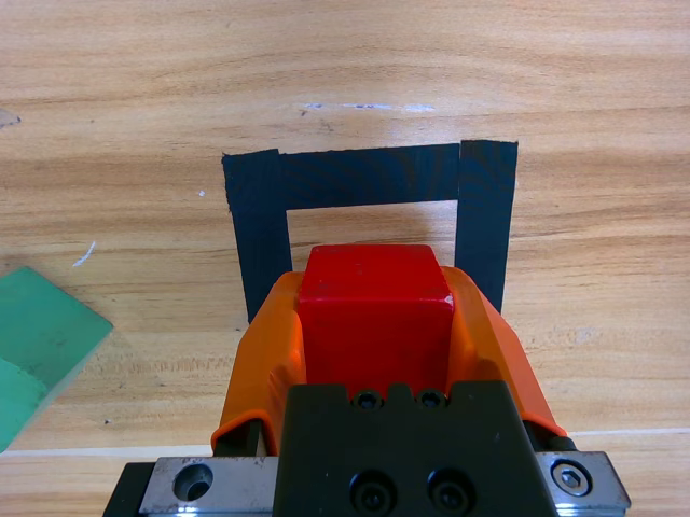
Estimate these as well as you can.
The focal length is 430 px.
[INFO] the spot at pixel [271, 71]-to-spot at pixel [73, 481] depth gap: 2.6 inches
[INFO] the spot at pixel [534, 456] depth (from camera): 2.6 inches
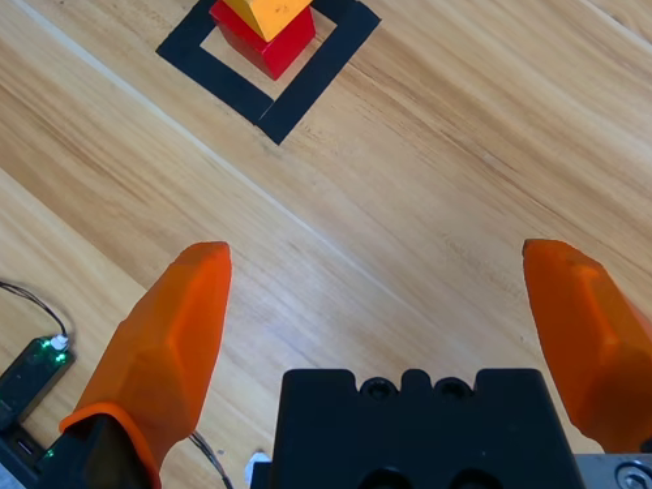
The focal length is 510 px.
[INFO] the spot at pixel [177, 74] depth (from camera): 12.8 inches
